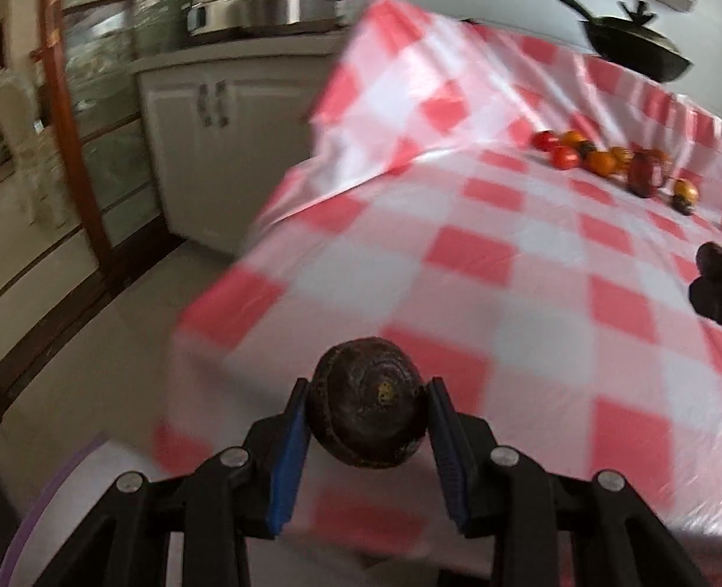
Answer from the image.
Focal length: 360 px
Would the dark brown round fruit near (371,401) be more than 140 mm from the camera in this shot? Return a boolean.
False

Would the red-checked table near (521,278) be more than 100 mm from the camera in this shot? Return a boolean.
True

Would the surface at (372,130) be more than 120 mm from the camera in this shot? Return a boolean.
True

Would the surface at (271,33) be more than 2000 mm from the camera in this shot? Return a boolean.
False

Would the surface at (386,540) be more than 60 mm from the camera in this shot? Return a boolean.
True

